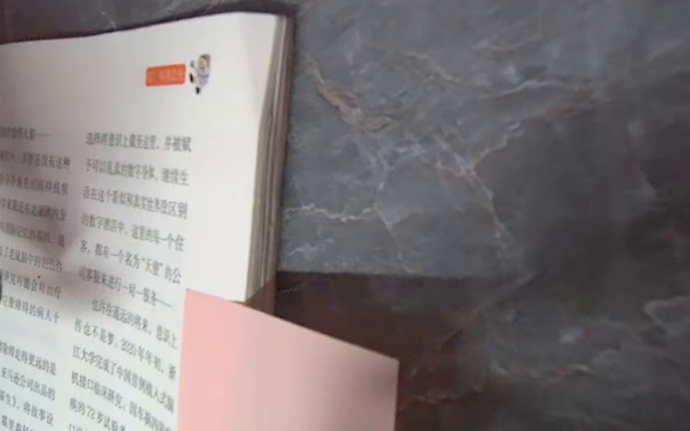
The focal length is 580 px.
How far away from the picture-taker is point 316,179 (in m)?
0.15

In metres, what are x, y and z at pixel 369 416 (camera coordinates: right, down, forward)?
(0.006, 0.042, 0.130)

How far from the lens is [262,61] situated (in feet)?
0.51

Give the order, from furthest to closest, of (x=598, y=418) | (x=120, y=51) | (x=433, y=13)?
(x=120, y=51) > (x=433, y=13) > (x=598, y=418)

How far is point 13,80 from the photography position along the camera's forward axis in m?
0.25

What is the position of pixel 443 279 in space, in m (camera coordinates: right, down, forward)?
(0.022, 0.013, 0.124)

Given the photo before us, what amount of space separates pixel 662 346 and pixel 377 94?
77 mm

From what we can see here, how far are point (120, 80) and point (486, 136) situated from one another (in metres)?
0.13

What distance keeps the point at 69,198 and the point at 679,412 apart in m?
0.20

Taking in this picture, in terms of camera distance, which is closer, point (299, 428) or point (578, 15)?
point (578, 15)

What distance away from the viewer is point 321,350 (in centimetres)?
13.8

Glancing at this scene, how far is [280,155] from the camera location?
152mm

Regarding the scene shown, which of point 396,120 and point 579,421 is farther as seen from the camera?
point 396,120

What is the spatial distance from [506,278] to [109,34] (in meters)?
0.16

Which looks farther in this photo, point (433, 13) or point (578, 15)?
point (433, 13)

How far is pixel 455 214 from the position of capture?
122 mm

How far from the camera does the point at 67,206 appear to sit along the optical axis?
21.4cm

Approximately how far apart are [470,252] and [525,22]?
0.04 metres

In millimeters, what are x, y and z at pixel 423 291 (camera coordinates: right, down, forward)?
(18, 15, 127)

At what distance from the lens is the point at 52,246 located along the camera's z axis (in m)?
0.22

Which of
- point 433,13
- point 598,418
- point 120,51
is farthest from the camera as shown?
point 120,51

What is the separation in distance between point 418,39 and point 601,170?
49 mm

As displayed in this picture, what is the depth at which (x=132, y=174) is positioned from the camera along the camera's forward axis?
0.19 metres
